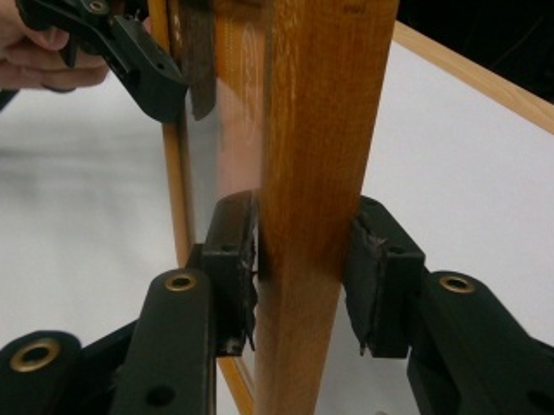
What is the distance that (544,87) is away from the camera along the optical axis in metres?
1.479

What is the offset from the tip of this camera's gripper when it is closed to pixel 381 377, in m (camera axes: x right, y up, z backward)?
(0.054, -0.088, -0.098)

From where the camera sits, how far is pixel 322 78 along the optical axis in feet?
0.224

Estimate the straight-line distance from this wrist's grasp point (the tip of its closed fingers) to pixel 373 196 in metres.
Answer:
0.210

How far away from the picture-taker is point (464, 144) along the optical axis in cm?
36.2

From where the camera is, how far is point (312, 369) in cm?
11.4

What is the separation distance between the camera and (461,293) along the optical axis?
68mm

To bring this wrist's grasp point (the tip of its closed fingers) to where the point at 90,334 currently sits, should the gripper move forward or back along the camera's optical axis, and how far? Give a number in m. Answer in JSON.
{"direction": "forward", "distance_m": 0.106}

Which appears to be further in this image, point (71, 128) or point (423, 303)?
point (71, 128)

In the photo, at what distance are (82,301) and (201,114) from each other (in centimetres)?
16.5

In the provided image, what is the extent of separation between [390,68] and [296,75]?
44.6 cm

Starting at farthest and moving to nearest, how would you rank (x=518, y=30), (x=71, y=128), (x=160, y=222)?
(x=518, y=30)
(x=71, y=128)
(x=160, y=222)

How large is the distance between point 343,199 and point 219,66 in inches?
2.11

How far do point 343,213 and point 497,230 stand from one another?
0.828ft

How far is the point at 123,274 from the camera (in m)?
0.248

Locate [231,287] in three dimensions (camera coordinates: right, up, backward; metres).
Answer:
(-0.009, -0.016, -0.075)

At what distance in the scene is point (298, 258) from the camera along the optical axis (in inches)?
3.41

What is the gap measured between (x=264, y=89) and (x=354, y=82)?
1.9cm

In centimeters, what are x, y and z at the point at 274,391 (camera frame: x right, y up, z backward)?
(-0.1, -5.4, -11.0)

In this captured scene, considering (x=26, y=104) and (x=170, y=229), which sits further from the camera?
(x=26, y=104)

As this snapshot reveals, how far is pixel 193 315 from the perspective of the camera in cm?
6.1

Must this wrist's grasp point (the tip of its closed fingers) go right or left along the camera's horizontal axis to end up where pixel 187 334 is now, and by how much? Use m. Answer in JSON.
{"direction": "left", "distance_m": 0.017}

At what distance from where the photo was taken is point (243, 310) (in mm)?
76

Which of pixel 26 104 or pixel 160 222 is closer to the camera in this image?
pixel 160 222

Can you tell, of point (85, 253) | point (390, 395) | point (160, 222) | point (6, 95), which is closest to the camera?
point (390, 395)

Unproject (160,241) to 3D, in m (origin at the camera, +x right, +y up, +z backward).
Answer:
(-0.085, -0.025, -0.269)

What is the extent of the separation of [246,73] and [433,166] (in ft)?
0.949
